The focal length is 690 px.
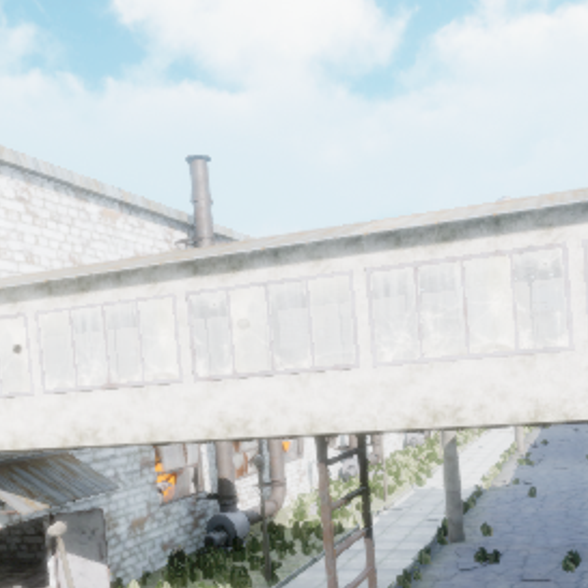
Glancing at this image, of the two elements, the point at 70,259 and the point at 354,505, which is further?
the point at 354,505

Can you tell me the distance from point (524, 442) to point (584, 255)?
126 feet

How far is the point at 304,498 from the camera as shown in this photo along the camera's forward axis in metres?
27.3

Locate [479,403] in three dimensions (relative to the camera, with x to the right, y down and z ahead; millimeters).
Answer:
(2775, 1662, 9893)

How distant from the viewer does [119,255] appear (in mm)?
21237

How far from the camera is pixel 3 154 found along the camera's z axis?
1745cm

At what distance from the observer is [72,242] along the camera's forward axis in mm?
19460

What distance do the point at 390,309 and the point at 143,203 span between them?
94.5ft

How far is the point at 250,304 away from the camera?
50.8ft

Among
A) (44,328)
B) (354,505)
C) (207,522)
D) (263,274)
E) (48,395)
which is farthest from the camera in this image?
(354,505)

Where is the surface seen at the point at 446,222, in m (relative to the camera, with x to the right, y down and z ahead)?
(2.31, -0.99, 10.37)

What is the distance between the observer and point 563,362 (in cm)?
948

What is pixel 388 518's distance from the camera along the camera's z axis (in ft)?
80.7

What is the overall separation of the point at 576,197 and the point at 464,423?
367cm

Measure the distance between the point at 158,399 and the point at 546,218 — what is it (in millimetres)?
7008

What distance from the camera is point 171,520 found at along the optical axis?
843 inches

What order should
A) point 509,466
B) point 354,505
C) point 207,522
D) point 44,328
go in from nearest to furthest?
point 44,328 → point 207,522 → point 354,505 → point 509,466

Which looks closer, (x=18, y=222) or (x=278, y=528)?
(x=18, y=222)

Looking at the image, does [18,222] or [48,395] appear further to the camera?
[18,222]

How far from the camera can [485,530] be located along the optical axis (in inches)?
804

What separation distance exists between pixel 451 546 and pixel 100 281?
13.2 metres

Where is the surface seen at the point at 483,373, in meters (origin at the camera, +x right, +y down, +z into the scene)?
(2.83, 1.21, 9.92)

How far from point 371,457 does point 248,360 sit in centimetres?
1228
